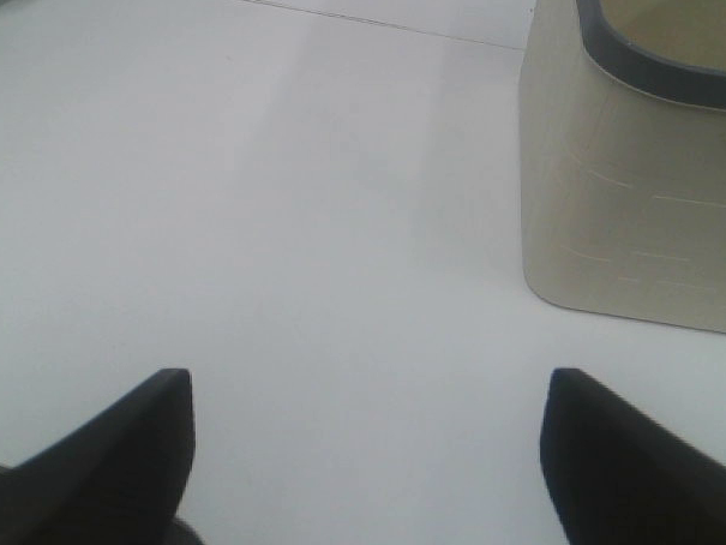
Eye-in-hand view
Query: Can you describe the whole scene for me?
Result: A smooth, whitish surface fills most of the view and is largely empty. At the upper right is part of a beige container with a dark rim, cut off by the edge of the photo. Two dark, blurry gripper fingers reach in from the bottom corners.
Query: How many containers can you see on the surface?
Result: I can see one container.
Query: How far is the spot at (469, 205) from me, looking through this camera in cm? Number only.
Result: 52.0
Query: Range to the beige bin at (639, 192) in cm? Number only.
Result: 35.2
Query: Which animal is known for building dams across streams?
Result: Beavers are known for building dams across streams.
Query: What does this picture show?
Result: It shows a mostly bare, pale tabletop with part of a beige bin on the right and dark gripper fingers at the bottom.
Query: Estimate how far from the lens the spot at (568, 443) is. (Unit: cm) Number only.
Result: 10.9
